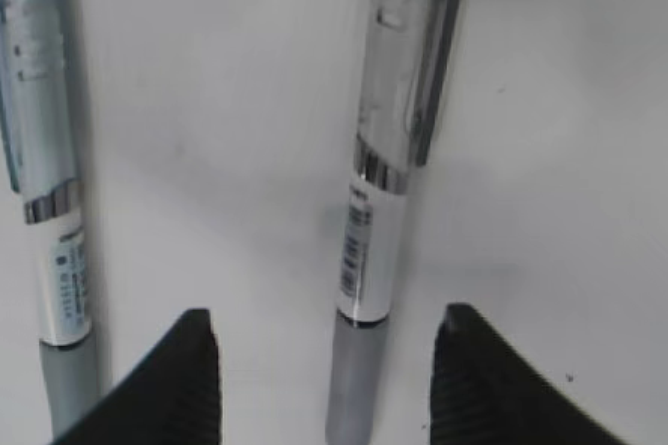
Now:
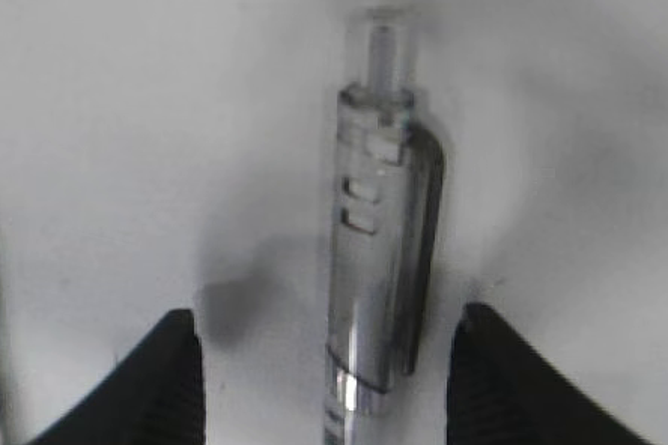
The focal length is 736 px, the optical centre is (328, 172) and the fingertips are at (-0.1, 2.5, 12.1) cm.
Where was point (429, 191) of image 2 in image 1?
out of view
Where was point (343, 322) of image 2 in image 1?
[372, 110]
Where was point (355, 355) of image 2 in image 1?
[380, 138]
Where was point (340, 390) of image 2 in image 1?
[365, 170]
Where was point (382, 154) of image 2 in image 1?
out of view
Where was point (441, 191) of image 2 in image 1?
[459, 4]
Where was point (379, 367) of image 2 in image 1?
[399, 150]
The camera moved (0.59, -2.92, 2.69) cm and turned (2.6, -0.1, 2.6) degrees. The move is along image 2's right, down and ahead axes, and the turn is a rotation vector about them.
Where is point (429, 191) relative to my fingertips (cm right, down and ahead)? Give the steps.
Match in image 1: out of view, so can't triangulate
Estimated depth ~ 11.1 cm
Right of the camera = (x - centre x) * depth / focal length = (429 - 328) * 11.1 / 736 = 1.5 cm
Down from the camera = (y - centre y) * depth / focal length = (191 - 172) * 11.1 / 736 = 0.3 cm
From the fingertips = (right, down, depth) - fingertips = (1.5, 0.3, 11.1) - (-0.1, 2.5, 12.1) = (1.6, -2.2, -1.0) cm
If I closed now, would that point be between the fingertips? no
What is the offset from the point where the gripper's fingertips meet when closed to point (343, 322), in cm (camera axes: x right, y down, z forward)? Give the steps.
Match in image 1: (372, 110)
Lens distortion: small
Without the rotation = (372, 110) rotated by (-2.6, 0.1, -2.6) degrees = (371, 142)
Disparity in y = 142 - 322 = -180 px
Pixels from centre = 142 - 172 = -30 px
Depth = (focal length * move down - pixels from centre * move ahead) / disparity = (736 * (-2.92) - (-30) * 2.69) / (-180) = (-2149.12 - (-80.7)) / (-180) = -2068.42 / (-180) = 11.5 cm
Right of the camera = (x - centre x) * depth / focal length = (343 - 328) * 11.5 / 736 = 0.2 cm
Down from the camera = (y - centre y) * depth / focal length = (322 - 172) * 11.5 / 736 = 2.3 cm
From the fingertips = (right, down, depth) - fingertips = (0.2, 2.3, 11.5) - (-0.1, 2.5, 12.1) = (0.3, -0.2, -0.6) cm
If I closed now, would that point be between the fingertips? yes
